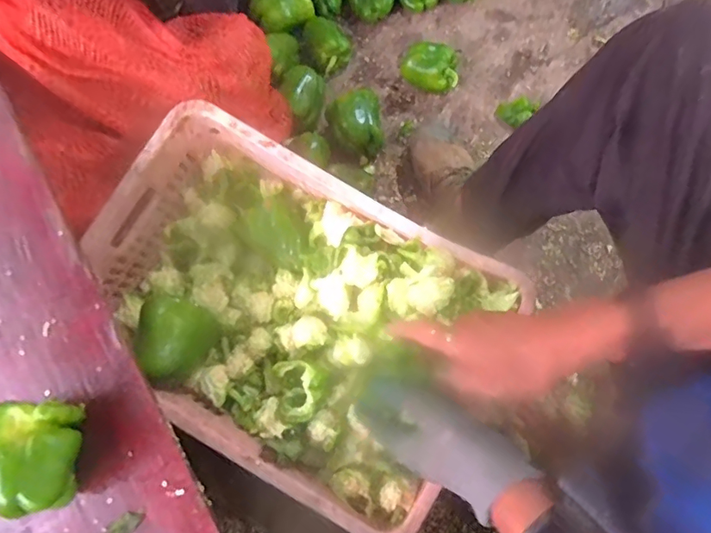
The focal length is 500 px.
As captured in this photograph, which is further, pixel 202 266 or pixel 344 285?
pixel 202 266

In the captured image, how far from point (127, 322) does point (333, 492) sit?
0.363 metres

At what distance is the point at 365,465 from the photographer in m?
0.610

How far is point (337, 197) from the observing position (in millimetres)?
674

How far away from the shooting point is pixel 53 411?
0.506 metres

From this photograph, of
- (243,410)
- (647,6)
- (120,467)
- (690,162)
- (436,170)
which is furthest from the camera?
(647,6)

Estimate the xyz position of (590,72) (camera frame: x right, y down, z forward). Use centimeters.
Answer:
(24.6, -20.1, 49.3)

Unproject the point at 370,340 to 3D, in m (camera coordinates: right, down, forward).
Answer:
(0.022, 0.089, 0.605)

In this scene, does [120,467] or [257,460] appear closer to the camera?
[120,467]

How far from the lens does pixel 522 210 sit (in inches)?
25.57

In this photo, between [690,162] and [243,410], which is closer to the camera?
[690,162]

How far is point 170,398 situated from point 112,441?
10.3 cm

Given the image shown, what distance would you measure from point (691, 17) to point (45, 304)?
68.4 cm

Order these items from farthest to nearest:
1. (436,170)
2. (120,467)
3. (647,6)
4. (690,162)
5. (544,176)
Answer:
(647,6) > (436,170) > (544,176) > (120,467) > (690,162)

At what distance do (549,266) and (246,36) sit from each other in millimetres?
613

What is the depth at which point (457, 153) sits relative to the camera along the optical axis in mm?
874

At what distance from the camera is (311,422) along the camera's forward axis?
24.59 inches

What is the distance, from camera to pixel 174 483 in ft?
1.717

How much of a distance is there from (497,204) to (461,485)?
14.74 inches

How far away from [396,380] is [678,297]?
9.82 inches

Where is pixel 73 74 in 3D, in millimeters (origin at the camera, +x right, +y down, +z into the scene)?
(-349, -243, 700)

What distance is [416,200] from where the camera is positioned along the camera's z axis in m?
0.928

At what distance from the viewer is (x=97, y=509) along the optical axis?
0.528 metres
